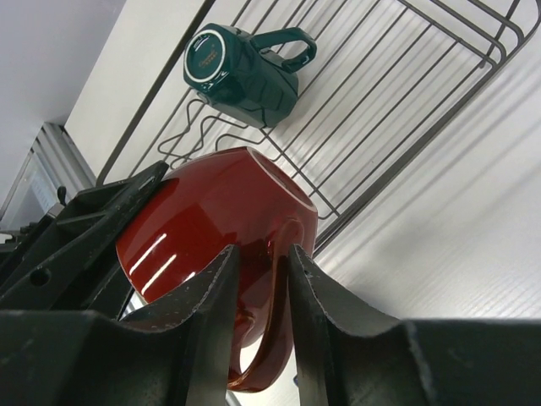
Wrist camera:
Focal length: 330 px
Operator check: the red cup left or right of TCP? left
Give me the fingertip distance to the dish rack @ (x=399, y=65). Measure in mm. 282 mm
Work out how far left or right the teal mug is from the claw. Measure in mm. left by 22 mm
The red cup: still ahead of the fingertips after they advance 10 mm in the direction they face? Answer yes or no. yes
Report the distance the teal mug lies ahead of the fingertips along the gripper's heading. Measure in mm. 200 mm
